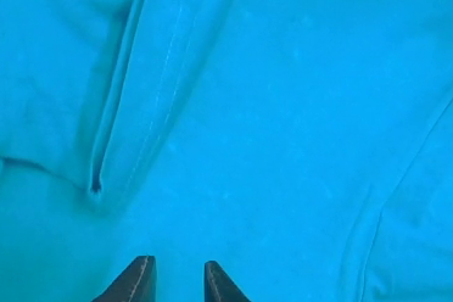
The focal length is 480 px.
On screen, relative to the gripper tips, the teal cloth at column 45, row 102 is higher.
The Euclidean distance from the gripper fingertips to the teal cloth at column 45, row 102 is 3.2 in.
